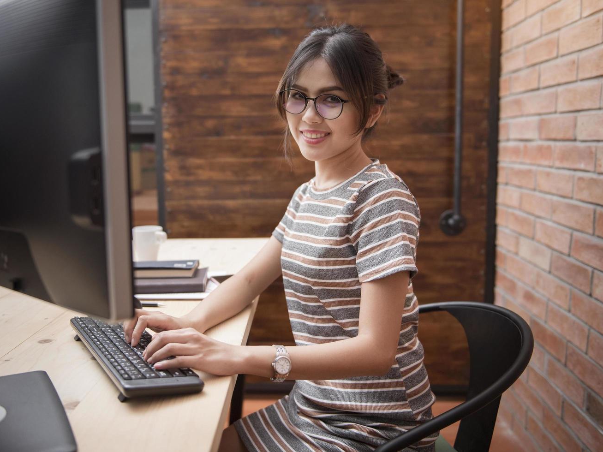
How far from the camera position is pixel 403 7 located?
219cm

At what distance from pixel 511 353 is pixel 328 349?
0.38 metres

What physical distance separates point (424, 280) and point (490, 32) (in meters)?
0.99

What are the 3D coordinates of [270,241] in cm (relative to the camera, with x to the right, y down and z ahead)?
(-7, 4, 133)

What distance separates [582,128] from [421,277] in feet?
3.15

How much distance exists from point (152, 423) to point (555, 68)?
155 cm

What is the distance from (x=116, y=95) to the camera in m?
0.57

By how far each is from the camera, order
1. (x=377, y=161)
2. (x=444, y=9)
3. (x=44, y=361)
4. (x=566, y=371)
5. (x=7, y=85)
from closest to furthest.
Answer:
(x=7, y=85)
(x=44, y=361)
(x=377, y=161)
(x=566, y=371)
(x=444, y=9)

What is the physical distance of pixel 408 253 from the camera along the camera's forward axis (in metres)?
0.96

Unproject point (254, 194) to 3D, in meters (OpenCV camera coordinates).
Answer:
(-0.19, -0.13, 2.34)

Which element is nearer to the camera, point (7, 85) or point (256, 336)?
point (7, 85)

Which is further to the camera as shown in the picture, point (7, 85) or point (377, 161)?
point (377, 161)

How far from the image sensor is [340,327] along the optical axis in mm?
1091

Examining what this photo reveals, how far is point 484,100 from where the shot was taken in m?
2.25

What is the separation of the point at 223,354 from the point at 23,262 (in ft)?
1.09

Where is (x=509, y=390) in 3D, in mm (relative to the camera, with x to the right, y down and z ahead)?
(766, 609, 2138)

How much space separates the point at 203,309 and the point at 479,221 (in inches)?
58.5

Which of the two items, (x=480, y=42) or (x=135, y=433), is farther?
(x=480, y=42)

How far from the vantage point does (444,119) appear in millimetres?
2265

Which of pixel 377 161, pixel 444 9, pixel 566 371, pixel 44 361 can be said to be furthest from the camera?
pixel 444 9

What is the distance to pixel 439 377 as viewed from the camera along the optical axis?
242 centimetres

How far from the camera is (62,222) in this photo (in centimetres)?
64

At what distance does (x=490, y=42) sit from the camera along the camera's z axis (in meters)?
2.22
